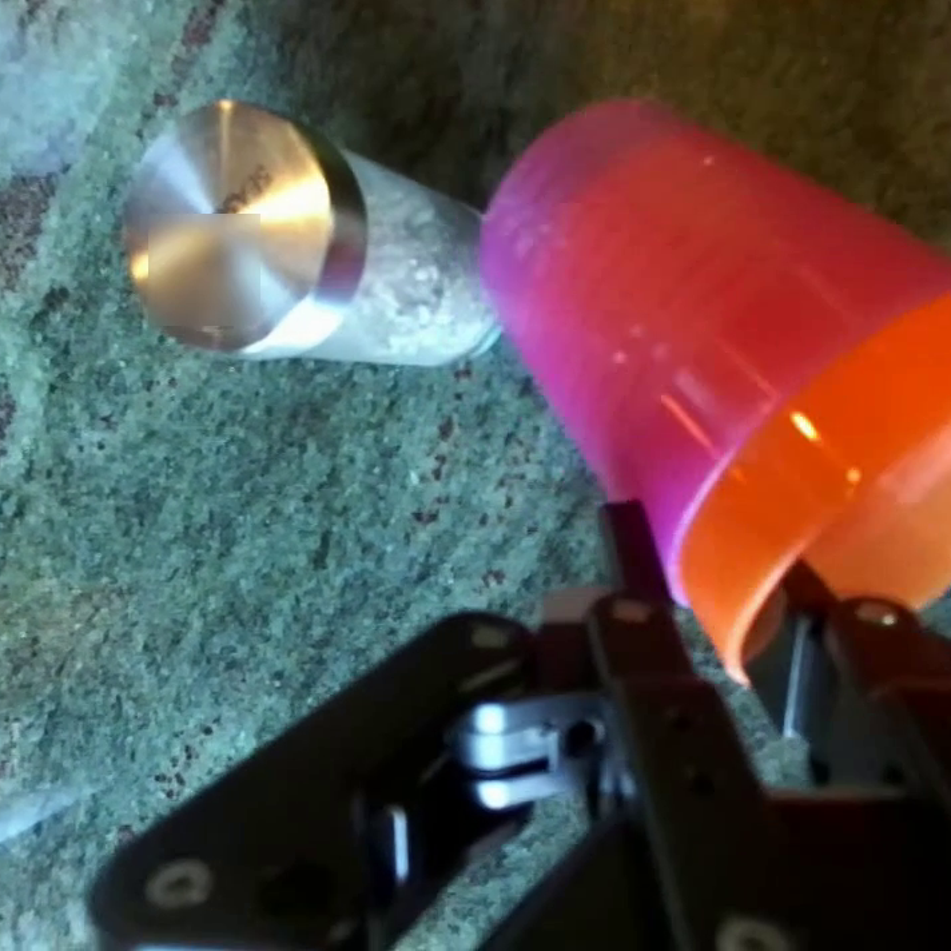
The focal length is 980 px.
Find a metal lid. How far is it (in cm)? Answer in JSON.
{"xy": [242, 225], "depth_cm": 15.7}
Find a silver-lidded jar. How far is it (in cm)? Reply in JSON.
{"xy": [302, 254], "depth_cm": 15.6}
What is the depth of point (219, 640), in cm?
29.0
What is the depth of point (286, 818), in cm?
9.0
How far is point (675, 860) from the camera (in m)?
0.076
